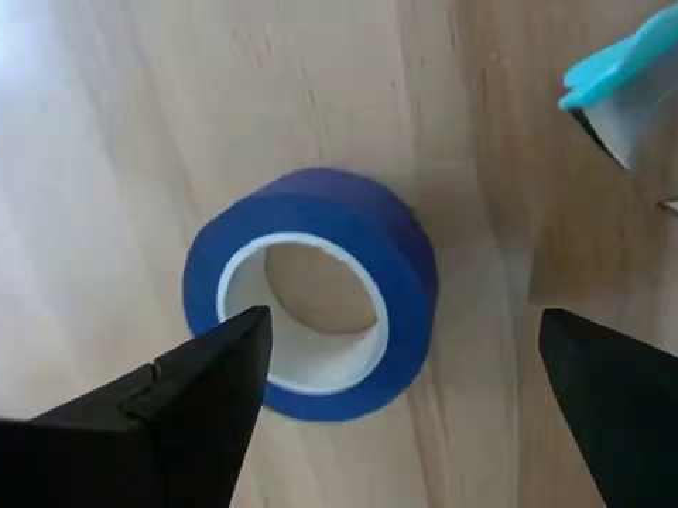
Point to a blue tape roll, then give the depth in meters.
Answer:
(311, 294), 0.137 meters

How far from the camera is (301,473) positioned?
0.167m

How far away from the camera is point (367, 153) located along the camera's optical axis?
117mm

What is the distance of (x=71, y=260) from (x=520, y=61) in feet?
0.491

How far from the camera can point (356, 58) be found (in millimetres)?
109

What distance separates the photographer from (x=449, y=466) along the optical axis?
0.483 feet

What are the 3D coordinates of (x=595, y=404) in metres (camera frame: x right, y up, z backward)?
(0.048, -0.028, -0.082)

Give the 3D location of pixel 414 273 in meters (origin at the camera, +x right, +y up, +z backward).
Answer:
(0.016, -0.004, -0.098)

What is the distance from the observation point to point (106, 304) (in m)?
0.162

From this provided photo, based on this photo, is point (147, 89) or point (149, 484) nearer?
point (149, 484)

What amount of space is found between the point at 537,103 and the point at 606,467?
77 millimetres

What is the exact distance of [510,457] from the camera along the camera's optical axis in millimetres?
139

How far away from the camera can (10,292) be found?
0.172 m

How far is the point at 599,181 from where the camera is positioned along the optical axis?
103 mm

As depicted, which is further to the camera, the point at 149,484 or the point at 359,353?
the point at 359,353

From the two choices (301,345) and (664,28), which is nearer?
(664,28)

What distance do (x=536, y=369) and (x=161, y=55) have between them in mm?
132

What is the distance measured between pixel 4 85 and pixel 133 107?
0.139 ft
